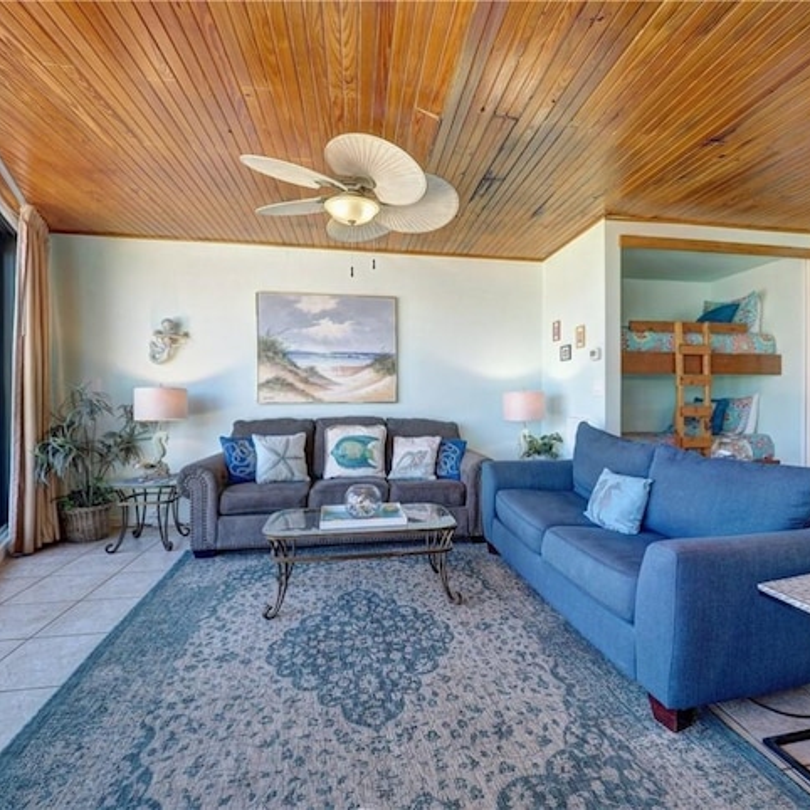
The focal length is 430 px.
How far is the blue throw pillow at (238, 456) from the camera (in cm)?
342.4
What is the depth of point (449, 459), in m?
3.615
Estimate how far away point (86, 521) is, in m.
3.314
